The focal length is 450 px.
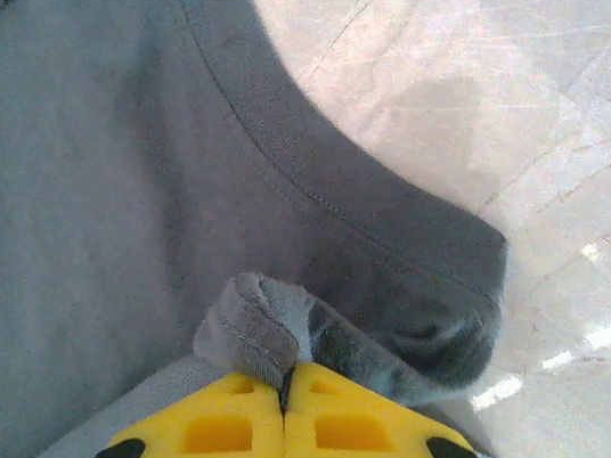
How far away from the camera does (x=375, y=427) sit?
7.1 cm

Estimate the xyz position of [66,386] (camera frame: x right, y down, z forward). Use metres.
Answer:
(-0.123, 0.081, 0.222)

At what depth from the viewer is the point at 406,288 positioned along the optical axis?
165 mm

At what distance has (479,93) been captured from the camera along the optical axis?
0.482 ft

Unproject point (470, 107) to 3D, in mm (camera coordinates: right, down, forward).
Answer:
(54, -40, 149)

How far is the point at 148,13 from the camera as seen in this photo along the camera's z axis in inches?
6.54

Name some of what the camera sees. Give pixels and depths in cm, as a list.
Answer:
- curved stitched hem (292, 174): 16.8 cm
- bare table (511, 83): 14.4 cm

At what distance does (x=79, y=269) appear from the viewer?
202mm

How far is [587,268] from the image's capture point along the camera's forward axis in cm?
15.2

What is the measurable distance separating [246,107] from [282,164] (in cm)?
2.5

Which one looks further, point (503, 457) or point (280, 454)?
point (503, 457)

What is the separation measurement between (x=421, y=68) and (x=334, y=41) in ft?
0.10

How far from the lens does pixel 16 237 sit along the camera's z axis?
207 millimetres

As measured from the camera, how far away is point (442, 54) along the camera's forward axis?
0.15 metres

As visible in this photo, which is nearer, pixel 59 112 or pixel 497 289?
pixel 497 289

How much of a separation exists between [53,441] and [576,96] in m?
0.28

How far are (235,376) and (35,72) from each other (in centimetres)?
17.1

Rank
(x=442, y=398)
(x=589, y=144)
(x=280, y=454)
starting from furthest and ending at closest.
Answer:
(x=442, y=398) → (x=589, y=144) → (x=280, y=454)
